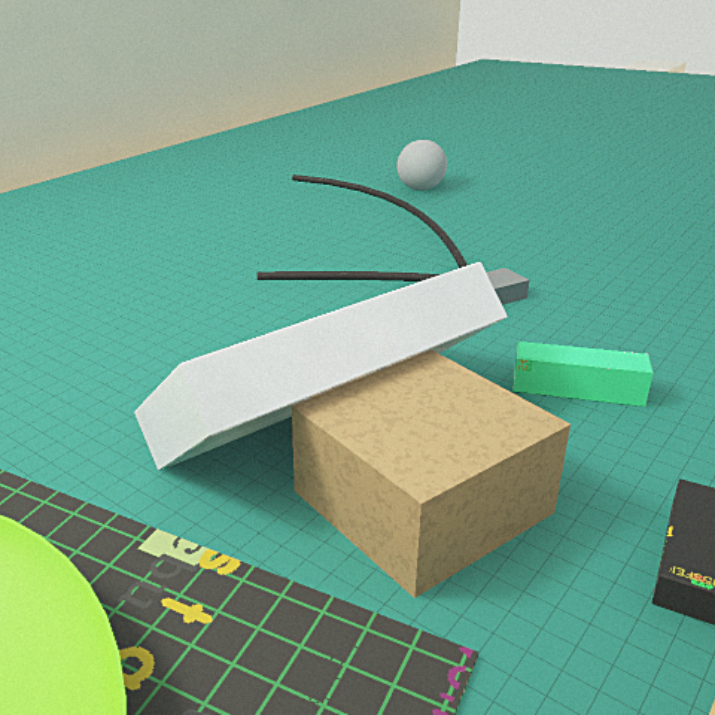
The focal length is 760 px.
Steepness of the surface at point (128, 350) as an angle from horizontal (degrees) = 0 deg
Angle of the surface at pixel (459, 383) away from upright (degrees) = 90 deg
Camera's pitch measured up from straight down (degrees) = 61 deg
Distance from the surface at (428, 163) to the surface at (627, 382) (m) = 0.33 m
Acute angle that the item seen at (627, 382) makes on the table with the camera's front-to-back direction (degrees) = 79 deg
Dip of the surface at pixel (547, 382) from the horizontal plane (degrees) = 90 deg
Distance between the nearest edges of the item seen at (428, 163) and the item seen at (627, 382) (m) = 0.30 m
